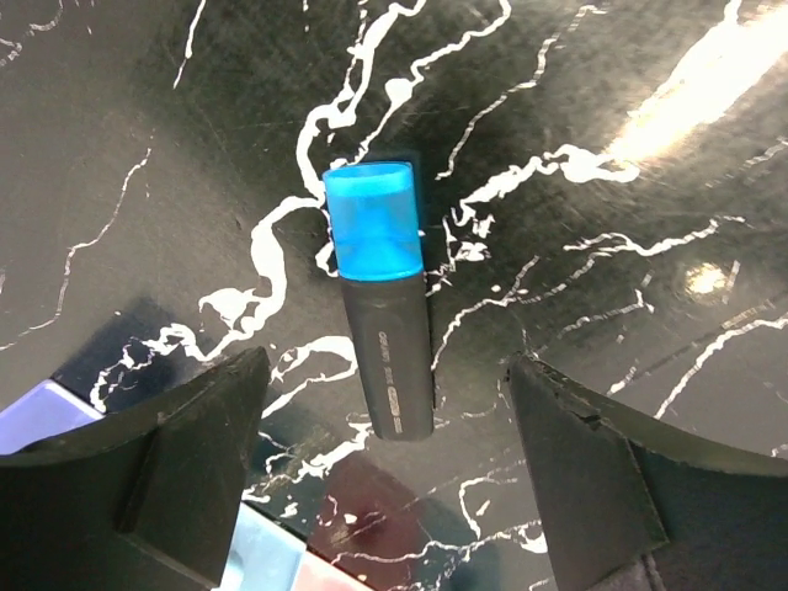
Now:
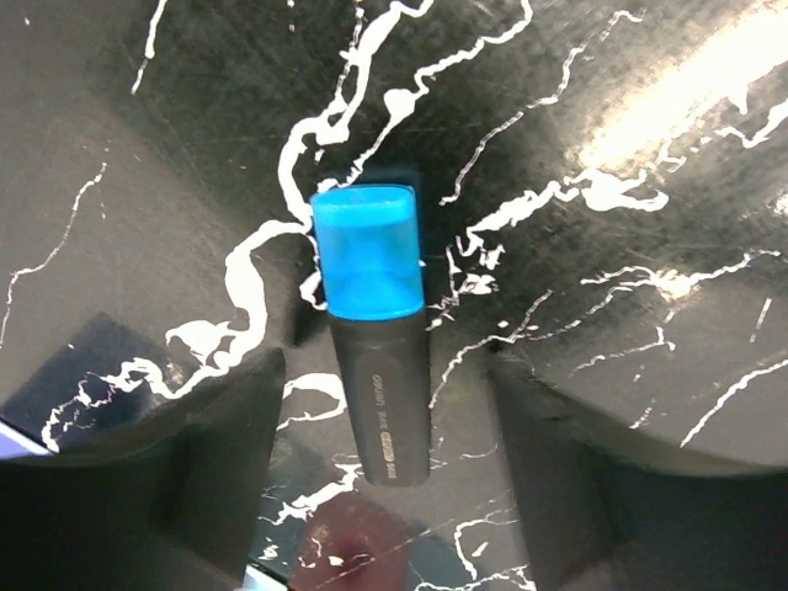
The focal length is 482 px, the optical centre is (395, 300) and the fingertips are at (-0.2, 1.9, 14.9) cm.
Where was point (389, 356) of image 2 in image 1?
[392, 314]
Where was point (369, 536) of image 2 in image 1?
[381, 494]
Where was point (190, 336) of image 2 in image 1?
[220, 303]
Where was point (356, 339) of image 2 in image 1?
[363, 298]
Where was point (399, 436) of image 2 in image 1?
[404, 392]
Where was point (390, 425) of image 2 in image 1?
[396, 380]
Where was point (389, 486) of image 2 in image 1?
[397, 442]
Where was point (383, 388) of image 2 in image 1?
[388, 345]
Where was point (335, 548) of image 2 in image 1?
[350, 506]
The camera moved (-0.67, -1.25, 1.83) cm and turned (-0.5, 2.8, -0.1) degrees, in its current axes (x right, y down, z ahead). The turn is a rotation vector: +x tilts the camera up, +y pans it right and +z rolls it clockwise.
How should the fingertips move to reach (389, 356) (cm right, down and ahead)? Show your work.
Same point in image 1: (392, 314)
Lens distortion: small
Corrected for the turn = (392, 314) rotated by (0.5, -2.8, 0.1) degrees = (368, 310)
Parallax in y = 310 - 356 = -46 px
Pixels from centre = 310 - 300 = 10 px
Depth = (focal length * move down - pixels from centre * move ahead) / parallax = (482 * (-1.25) - 10 * 1.83) / (-46) = (-602.5 - 18.3) / (-46) = -620.8 / (-46) = 13.5 cm
Right of the camera = (x - centre x) * depth / focal length = (389 - 395) * 13.5 / 482 = -0.2 cm
Down from the camera = (y - centre y) * depth / focal length = (356 - 300) * 13.5 / 482 = 1.6 cm
Offset = (right, down, depth) - fingertips = (-0.2, 1.6, 13.5) - (-0.2, 1.9, 14.9) = (0.0, -0.3, -1.4) cm
Between the fingers? maybe
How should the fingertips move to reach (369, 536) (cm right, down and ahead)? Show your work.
Same point in image 1: (381, 494)
Lens distortion: small
Corrected for the turn = (381, 494) rotated by (0.5, -2.8, 0.1) degrees = (357, 490)
Parallax in y = 490 - 536 = -46 px
Pixels from centre = 490 - 300 = 190 px
Depth = (focal length * move down - pixels from centre * move ahead) / parallax = (482 * (-1.25) - 190 * 1.83) / (-46) = (-602.5 - 347.7) / (-46) = -950.2 / (-46) = 20.7 cm
Right of the camera = (x - centre x) * depth / focal length = (369 - 395) * 20.7 / 482 = -1.1 cm
Down from the camera = (y - centre y) * depth / focal length = (536 - 300) * 20.7 / 482 = 10.1 cm
Offset = (right, down, depth) - fingertips = (-1.1, 10.1, 20.7) - (-0.2, 1.9, 14.9) = (-0.9, 8.2, 5.8) cm
Between the fingers? no
